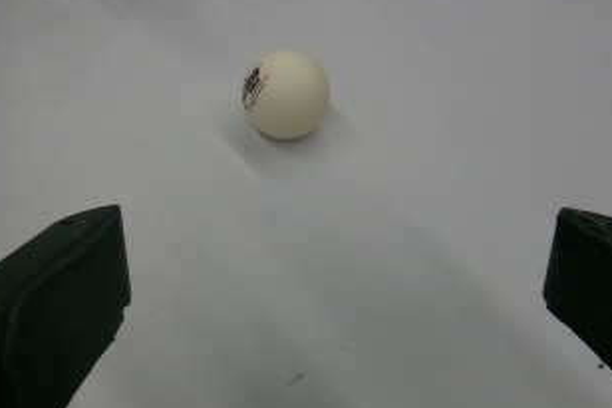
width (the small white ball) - 4 centimeters
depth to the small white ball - 18 centimeters
